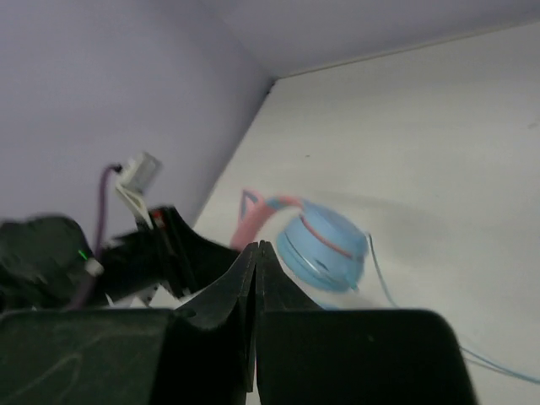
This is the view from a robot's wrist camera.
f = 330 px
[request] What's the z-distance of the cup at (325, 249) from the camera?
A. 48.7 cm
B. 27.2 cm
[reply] B.
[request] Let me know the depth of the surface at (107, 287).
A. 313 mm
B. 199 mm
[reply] A.
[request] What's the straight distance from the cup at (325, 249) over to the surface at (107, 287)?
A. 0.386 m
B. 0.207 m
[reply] B.
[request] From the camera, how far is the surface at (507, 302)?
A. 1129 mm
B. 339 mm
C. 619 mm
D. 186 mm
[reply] B.
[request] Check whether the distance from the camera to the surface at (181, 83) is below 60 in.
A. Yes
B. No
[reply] A.
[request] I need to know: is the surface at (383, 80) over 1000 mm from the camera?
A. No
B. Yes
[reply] A.
